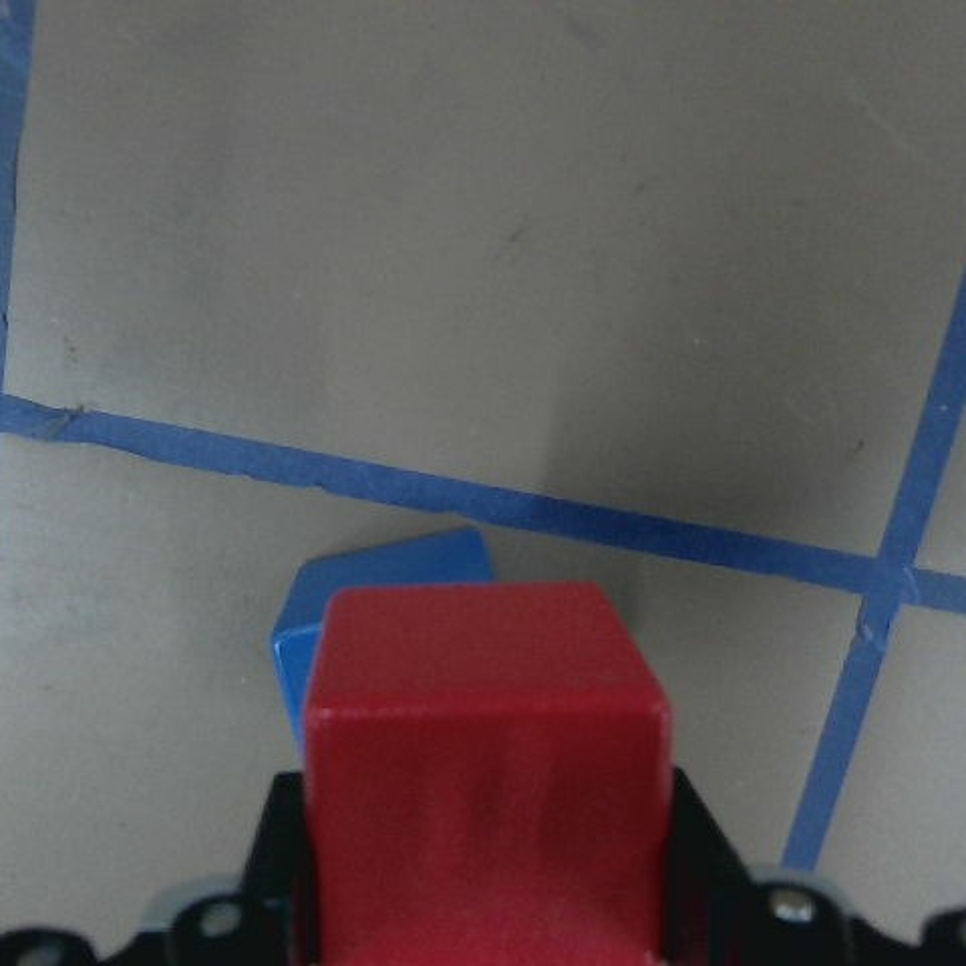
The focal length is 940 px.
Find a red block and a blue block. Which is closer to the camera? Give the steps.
Red block: at (490, 719), depth ≈ 12.6 cm
Blue block: at (445, 558), depth ≈ 22.3 cm
Depths: 12.6 < 22.3
Closer: red block
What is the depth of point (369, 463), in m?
0.238
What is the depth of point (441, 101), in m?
0.219
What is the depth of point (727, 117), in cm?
21.9
